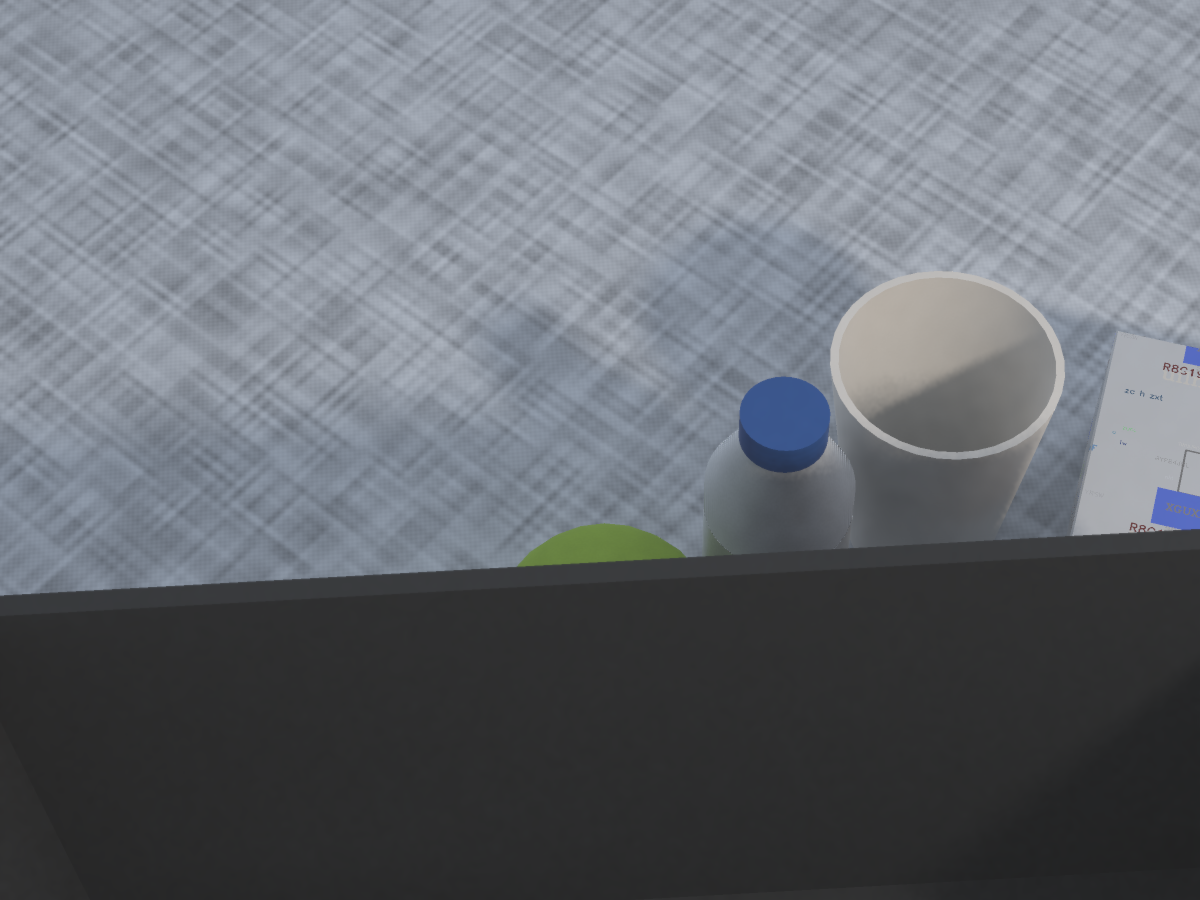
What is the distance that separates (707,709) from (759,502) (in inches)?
4.04

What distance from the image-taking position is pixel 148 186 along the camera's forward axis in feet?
3.342

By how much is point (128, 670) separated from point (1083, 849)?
0.339m

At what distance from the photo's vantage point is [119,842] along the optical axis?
76.5 cm

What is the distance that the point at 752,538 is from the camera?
79.7cm

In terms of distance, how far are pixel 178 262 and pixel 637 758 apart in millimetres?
367

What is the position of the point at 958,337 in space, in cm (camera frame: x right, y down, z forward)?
(13.3, -4.2, 86.9)

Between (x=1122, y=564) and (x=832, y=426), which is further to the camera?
(x=832, y=426)

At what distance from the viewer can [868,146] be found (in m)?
1.022

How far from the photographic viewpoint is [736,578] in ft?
2.123

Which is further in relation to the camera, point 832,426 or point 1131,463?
point 832,426

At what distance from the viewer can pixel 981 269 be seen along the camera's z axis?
98.3 centimetres

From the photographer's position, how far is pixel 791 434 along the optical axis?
77.2 cm

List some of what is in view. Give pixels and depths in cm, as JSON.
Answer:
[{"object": "cup", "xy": [940, 396], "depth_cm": 89.5}]

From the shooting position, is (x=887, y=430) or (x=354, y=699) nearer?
(x=354, y=699)

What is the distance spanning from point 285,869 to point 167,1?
46.4 cm

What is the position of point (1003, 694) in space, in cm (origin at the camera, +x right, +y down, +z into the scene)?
(12.2, 7.4, 71.1)

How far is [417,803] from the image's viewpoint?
0.753m
